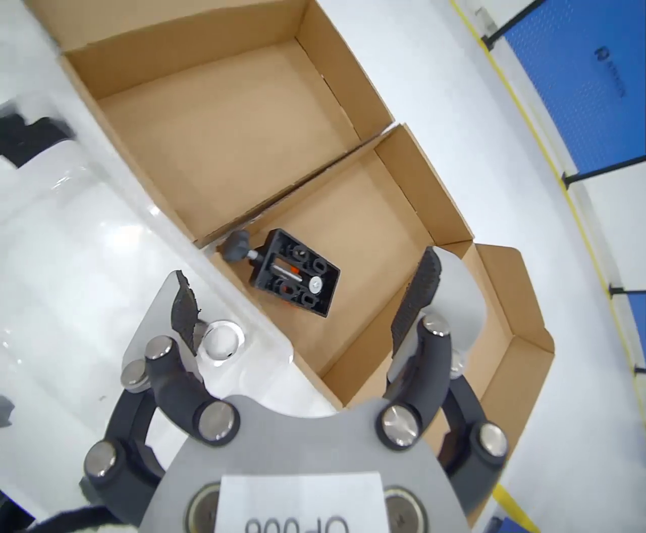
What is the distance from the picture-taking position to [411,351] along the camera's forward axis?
0.258 feet

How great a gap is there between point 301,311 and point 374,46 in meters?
1.488

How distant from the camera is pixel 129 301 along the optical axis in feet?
0.808

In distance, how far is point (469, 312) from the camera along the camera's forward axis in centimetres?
8.4

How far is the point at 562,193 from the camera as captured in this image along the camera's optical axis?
1.778 metres

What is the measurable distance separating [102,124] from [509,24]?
2.524 metres

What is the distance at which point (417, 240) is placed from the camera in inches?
15.69

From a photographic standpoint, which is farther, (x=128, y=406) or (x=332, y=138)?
(x=332, y=138)

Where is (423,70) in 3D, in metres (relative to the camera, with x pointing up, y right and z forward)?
(1.057, 0.618, 1.301)

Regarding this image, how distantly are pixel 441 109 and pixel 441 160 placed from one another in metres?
0.320

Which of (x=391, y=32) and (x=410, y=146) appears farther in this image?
(x=391, y=32)

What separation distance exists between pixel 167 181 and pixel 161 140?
5.0 cm

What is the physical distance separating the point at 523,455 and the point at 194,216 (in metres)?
2.279

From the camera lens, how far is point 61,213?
9.08 inches

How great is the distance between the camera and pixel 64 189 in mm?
234

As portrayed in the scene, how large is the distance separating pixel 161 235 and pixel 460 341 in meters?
0.289

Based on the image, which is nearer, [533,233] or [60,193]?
[60,193]

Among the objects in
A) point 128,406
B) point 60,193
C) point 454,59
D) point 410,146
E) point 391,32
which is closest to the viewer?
point 128,406

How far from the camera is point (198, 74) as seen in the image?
29.6cm

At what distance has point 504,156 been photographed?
1507 millimetres

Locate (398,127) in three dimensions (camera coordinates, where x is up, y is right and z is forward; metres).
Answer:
(0.184, 0.119, 0.334)

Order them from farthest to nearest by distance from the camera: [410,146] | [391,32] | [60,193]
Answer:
[391,32] > [410,146] > [60,193]

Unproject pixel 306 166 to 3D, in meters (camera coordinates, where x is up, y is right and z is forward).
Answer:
(0.127, -0.012, 0.339)
